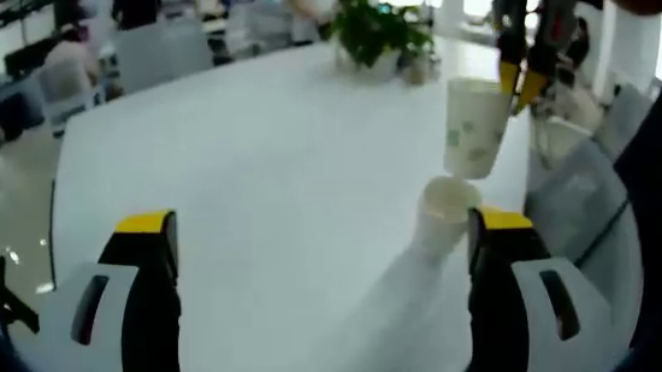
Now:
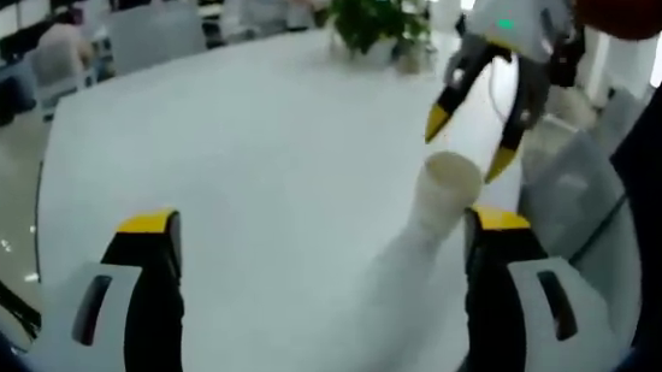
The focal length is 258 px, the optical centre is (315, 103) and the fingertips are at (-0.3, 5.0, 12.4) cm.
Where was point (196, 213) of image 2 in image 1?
[206, 225]
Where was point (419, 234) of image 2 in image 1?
[423, 251]
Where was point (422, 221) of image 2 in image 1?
[426, 241]
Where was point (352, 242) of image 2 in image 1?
[358, 255]
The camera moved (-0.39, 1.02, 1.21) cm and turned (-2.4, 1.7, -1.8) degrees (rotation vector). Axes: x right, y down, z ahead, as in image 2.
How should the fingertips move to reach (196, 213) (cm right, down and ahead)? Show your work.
Same point in image 1: (206, 225)
Lens distortion: too large to triangulate
Estimated depth ≈ 30.8 cm
Right of the camera ≈ -16.6 cm
Down from the camera ≈ 15.4 cm
From the fingertips = (right, down, depth) − fingertips = (-16.6, 15.4, 30.8) − (-0.3, 5.0, 12.4) = (-16.3, 10.4, 18.4) cm
Would closing now pinch that exact spot? no
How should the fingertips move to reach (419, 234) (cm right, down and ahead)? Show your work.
Same point in image 1: (423, 251)
Lens distortion: too large to triangulate
Estimated depth ≈ 28.2 cm
Right of the camera ≈ 13.4 cm
Down from the camera ≈ 16.8 cm
From the fingertips = (right, down, depth) − fingertips = (13.4, 16.8, 28.2) − (-0.3, 5.0, 12.4) = (13.7, 11.8, 15.8) cm
Would closing now pinch that exact spot? no
